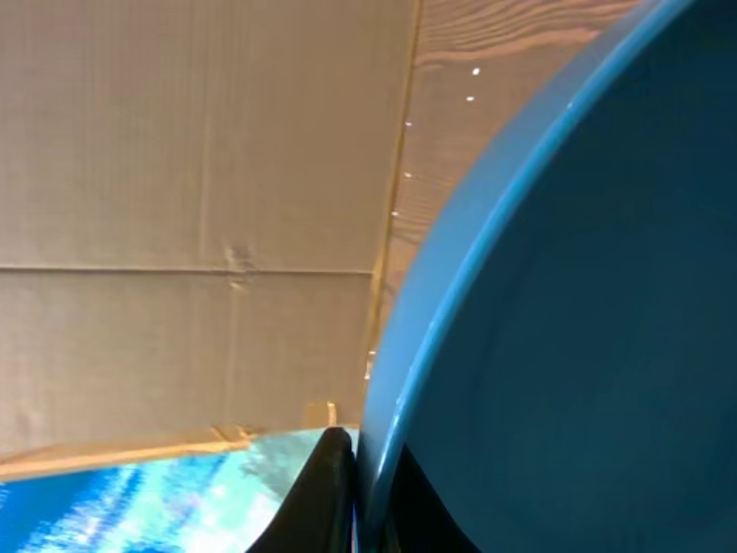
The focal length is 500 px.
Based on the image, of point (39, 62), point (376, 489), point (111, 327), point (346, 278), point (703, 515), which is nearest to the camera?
point (376, 489)

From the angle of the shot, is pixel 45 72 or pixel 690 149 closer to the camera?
pixel 690 149

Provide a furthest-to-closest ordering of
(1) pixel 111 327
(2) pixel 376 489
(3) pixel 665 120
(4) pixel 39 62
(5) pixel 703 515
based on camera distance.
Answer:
(1) pixel 111 327 → (4) pixel 39 62 → (5) pixel 703 515 → (3) pixel 665 120 → (2) pixel 376 489

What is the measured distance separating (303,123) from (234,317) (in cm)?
23.6

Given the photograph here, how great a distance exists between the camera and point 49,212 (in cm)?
48.7

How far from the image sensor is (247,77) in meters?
0.520

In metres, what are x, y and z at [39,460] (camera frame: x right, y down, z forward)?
(-0.370, 0.206, 0.549)

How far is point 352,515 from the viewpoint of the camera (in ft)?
0.240

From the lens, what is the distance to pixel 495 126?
17.14 inches

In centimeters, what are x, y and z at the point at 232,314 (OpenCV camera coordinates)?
(-16.0, 4.4, 58.4)

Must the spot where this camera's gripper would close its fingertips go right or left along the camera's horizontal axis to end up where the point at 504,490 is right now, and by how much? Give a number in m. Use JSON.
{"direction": "right", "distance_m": 0.035}

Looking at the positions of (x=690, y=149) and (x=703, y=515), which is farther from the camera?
(x=703, y=515)

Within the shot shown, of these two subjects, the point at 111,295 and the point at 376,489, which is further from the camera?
the point at 111,295

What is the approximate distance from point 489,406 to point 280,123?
0.492 metres

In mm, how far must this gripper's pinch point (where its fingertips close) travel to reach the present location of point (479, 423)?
32

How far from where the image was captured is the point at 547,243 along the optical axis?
10.2 centimetres

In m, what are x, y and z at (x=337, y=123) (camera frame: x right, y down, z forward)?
(-0.036, -0.174, 0.568)

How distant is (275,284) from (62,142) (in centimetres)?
26.1

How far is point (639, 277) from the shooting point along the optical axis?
114mm

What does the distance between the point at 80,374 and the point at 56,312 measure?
75 millimetres

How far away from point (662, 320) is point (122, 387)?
575 mm

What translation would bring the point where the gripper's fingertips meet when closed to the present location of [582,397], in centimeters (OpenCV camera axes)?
(5.3, -0.5, 2.4)

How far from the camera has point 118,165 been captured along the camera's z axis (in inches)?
19.62

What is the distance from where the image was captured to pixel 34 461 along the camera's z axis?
54.6 centimetres

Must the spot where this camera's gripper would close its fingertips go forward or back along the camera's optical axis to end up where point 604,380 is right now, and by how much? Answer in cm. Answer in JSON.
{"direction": "forward", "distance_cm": 2.5}

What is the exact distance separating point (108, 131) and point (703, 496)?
1.753 feet

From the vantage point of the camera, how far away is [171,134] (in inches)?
20.00
